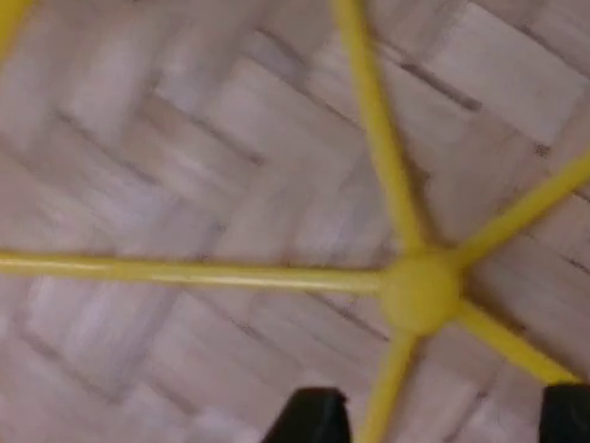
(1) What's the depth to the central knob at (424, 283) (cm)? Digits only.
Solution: 19.7
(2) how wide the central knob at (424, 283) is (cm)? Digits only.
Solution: 1.4
